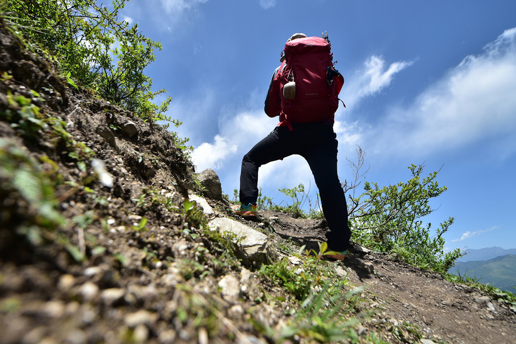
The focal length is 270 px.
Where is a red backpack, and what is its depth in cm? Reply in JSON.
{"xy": [309, 80], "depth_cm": 191.5}
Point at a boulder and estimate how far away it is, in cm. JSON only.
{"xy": [247, 241], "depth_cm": 135.0}
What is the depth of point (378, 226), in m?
2.786
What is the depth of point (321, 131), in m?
1.984
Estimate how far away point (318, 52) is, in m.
1.951
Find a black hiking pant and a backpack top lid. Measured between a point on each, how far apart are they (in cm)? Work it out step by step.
Black hiking pant: pixel (320, 167), depth: about 197.6 cm
Backpack top lid: pixel (306, 46), depth: about 193.7 cm
Difference in the image plane: about 87.7 cm
Depth difference = 197.6 - 193.7 = 3.9 cm
Total distance = sqrt(difference in the image plane^2 + depth difference^2) = sqrt(87.7^2 + 3.9^2) = 87.8 cm
